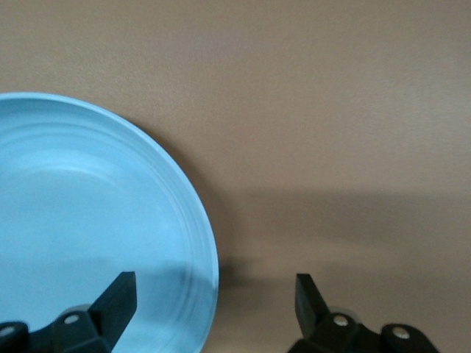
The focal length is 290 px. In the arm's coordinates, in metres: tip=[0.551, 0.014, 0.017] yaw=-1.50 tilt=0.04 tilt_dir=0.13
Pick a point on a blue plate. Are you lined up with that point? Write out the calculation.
Blue plate: at (98, 205)
Spot straight below the gripper: (218, 278)
Error right in the image ≈ -0.074 m
Error up in the image ≈ 0.042 m
Image right, in the arm's axes = (cos(yaw), sin(yaw)) = (cos(-1.50), sin(-1.50)) = (0.071, -0.997)
Image up, in the arm's axes = (-sin(yaw), cos(yaw)) = (0.997, 0.071)
Move = error right × image right + error up × image up = -0.074 × (0.071, -0.997) + 0.042 × (0.997, 0.071) = (0.037, 0.077) m
Goal = tip + move = (0.551, 0.014) + (0.037, 0.077) = (0.588, 0.091) m
Distance to move = √(0.037² + 0.077²) = 0.085 m
Lined up (within 0.02 m)? 0.085 ≥ 0.02, so no
